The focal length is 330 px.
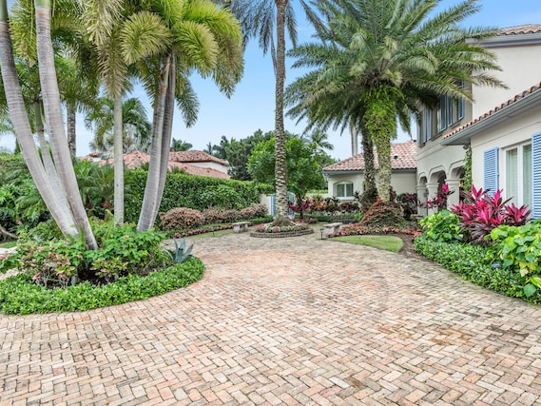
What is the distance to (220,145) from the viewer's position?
184 feet

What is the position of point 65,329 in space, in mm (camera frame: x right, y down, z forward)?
(-2881, 1774, 4604)

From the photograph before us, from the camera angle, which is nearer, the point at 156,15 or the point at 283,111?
the point at 156,15

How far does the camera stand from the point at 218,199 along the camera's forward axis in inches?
775

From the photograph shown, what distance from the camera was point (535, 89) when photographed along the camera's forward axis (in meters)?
6.07

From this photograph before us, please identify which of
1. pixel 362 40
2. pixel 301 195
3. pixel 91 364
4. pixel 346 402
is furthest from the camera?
pixel 301 195

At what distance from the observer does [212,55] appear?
299 inches

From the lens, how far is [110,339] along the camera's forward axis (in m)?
4.23

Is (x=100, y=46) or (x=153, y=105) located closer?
(x=100, y=46)

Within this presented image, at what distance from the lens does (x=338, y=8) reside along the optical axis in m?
16.0

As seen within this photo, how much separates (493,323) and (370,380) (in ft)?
7.74

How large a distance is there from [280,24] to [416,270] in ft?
42.4

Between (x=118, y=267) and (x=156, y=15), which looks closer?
(x=118, y=267)

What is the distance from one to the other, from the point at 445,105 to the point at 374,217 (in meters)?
5.82

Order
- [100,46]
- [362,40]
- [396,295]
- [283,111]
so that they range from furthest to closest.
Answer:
[283,111]
[362,40]
[100,46]
[396,295]

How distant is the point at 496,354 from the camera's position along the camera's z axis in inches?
140

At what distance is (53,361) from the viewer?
3702mm

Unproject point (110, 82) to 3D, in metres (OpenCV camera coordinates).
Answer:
(-3.71, -2.81, 7.63)

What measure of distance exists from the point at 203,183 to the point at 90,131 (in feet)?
25.6

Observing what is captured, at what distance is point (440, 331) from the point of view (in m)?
4.21

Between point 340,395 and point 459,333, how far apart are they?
2125 millimetres

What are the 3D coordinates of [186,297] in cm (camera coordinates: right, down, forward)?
(-152, 171, 594)

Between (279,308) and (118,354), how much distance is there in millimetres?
2386
